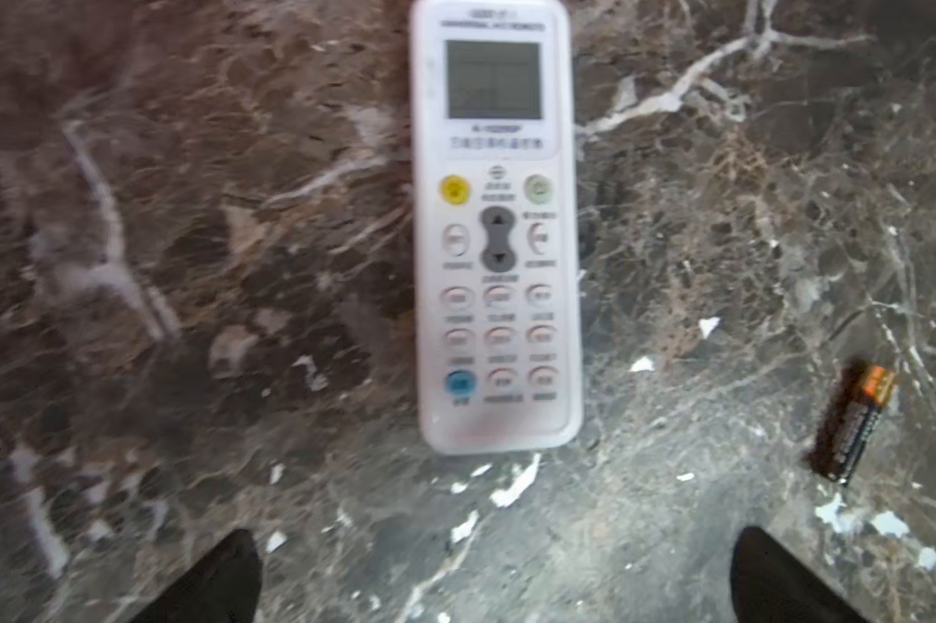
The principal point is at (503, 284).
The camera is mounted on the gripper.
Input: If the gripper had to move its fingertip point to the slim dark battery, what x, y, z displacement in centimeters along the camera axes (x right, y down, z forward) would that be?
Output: 13.6, -0.9, 8.2
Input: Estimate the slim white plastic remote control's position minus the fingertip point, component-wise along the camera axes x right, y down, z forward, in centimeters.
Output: 0.2, -11.3, 5.7
